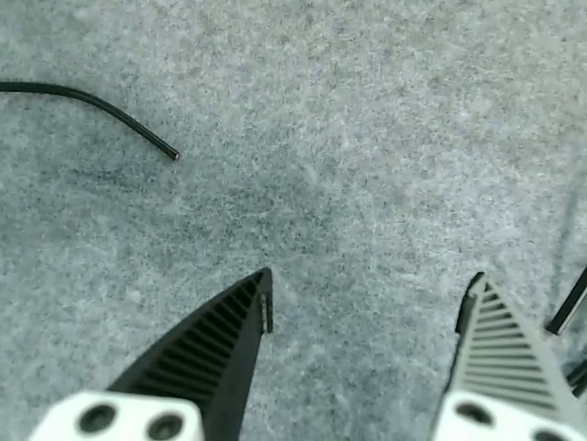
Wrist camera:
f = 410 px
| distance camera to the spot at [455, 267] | 180 millimeters |
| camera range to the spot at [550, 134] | 191 millimeters |
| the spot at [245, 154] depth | 182 millimeters |
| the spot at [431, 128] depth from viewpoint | 188 millimeters |
